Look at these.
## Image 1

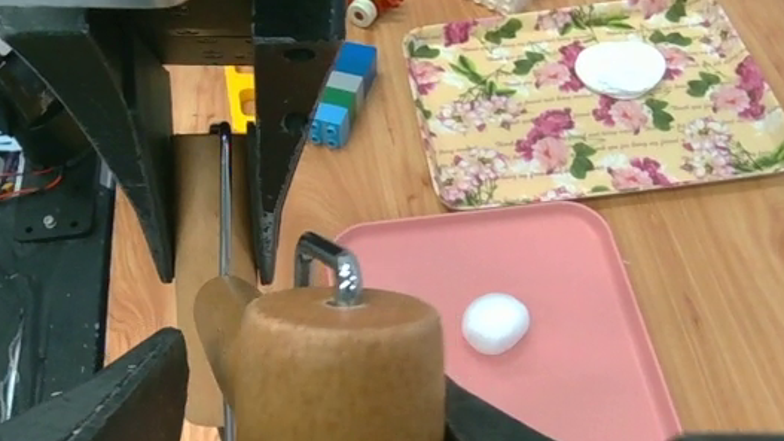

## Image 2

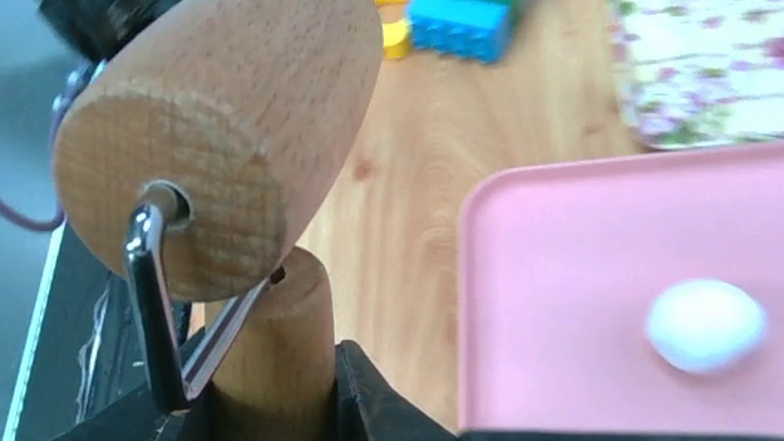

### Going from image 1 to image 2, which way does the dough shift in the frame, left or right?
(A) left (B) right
(B) right

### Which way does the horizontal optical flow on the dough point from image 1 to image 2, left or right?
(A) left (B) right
(B) right

